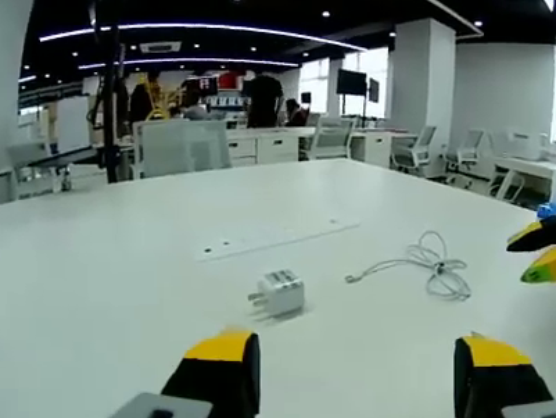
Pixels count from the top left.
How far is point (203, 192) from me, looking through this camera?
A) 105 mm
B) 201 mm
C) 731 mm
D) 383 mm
C)
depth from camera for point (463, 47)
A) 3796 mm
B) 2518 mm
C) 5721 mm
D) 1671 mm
A)
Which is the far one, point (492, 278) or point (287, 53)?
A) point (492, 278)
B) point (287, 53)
B)
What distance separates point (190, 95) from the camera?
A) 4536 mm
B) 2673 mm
A)
